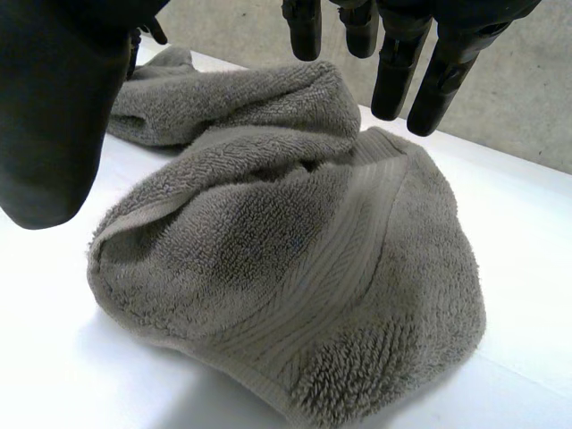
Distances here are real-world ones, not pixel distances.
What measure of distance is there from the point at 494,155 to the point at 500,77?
12.8 cm

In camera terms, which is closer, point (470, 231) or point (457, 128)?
point (470, 231)

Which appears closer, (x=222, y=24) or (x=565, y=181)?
(x=565, y=181)

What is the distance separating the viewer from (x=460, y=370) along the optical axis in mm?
230

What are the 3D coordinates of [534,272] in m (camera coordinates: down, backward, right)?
(0.057, -0.328, 0.236)

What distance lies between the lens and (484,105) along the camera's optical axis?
23.43 inches

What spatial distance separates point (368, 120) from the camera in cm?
61.0

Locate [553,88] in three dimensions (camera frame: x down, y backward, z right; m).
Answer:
(-0.192, -0.546, 0.424)

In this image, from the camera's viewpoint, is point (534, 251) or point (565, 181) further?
point (565, 181)

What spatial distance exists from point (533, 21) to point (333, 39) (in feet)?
1.039

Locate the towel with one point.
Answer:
(295, 260)

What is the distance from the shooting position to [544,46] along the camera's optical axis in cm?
53.3

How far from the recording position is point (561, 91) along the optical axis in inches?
21.37

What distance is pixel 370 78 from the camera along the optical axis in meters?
0.663

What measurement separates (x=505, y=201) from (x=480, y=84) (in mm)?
258

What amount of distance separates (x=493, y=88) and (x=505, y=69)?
0.031 m

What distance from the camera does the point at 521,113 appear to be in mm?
576

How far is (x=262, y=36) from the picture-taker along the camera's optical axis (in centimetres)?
72.7
